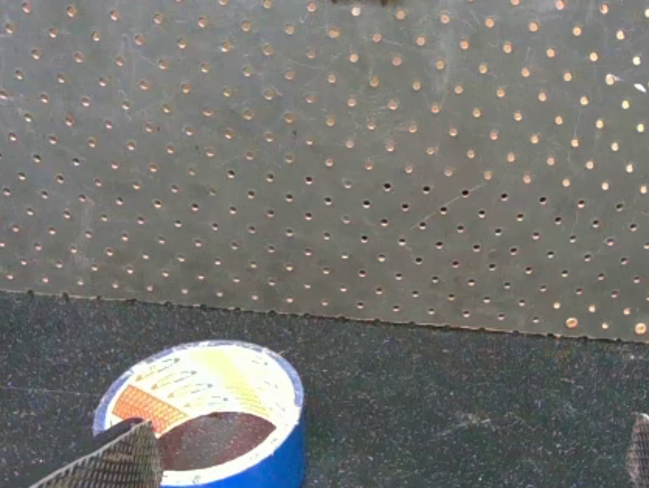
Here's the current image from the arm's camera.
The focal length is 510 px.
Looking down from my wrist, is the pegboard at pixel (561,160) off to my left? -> No.
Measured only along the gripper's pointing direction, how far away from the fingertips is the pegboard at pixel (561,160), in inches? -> About 9.7in.
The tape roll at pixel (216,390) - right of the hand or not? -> No.
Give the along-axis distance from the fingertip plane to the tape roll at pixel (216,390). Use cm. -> About 12.8cm.
